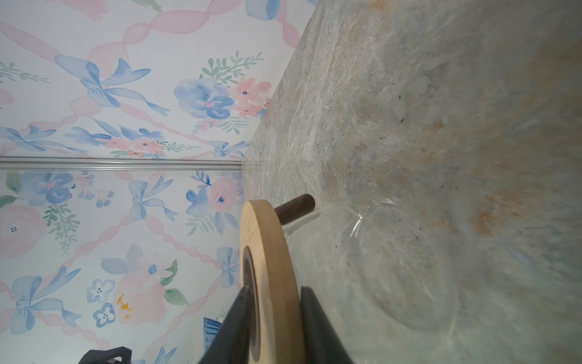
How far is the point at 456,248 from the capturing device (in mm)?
130

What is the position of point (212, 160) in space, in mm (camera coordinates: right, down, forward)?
(-261, -85, 854)

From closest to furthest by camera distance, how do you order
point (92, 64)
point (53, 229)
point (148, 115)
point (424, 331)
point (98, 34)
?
point (424, 331), point (98, 34), point (92, 64), point (148, 115), point (53, 229)

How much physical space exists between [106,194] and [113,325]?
40.7 cm

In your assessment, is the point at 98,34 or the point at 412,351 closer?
the point at 412,351

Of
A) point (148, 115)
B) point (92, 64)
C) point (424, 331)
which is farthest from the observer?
point (148, 115)

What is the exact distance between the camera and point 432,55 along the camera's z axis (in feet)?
0.466

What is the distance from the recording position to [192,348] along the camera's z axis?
707 millimetres

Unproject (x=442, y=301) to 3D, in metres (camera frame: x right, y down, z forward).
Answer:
(0.113, 0.075, 0.137)

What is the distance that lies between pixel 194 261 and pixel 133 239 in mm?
222

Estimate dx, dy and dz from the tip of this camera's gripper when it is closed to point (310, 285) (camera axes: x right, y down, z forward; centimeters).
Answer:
(5.4, 9.7, 21.5)

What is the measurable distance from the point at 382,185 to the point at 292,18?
0.938 feet

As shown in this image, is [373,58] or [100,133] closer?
[373,58]

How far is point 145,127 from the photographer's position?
1.910 feet

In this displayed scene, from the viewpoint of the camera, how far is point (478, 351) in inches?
4.72

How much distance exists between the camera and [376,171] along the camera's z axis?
0.621ft

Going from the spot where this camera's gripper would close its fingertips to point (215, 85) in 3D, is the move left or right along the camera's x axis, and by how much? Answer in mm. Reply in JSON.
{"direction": "left", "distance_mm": 131}

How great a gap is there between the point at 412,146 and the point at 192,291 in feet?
2.702

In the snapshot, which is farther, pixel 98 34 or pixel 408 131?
pixel 98 34

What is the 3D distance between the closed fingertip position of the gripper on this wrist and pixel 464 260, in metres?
0.122

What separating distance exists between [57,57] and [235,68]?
304mm

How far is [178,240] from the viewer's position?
0.775 metres

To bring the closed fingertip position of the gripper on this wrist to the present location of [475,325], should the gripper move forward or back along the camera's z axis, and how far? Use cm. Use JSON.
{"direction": "forward", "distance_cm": 2.7}

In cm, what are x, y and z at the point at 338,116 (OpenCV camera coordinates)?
(7.4, -7.3, 24.2)

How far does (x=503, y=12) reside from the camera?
0.357 feet

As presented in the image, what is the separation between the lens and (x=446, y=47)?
134 millimetres

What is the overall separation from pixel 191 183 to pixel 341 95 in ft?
2.450
